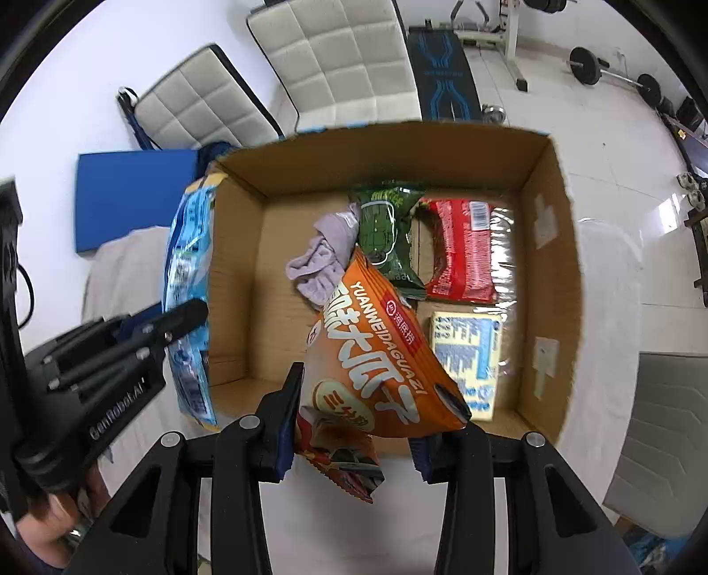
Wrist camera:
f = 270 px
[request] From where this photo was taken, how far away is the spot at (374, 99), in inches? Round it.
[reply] Depth: 26 in.
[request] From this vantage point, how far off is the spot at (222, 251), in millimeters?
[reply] It's 265 mm away.
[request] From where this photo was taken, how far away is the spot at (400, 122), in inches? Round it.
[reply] It's about 7 in away.
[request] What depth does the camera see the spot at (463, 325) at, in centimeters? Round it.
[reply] 21 cm, roughly.
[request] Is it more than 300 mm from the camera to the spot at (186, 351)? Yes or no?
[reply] no
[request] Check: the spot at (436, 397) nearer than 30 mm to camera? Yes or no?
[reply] no
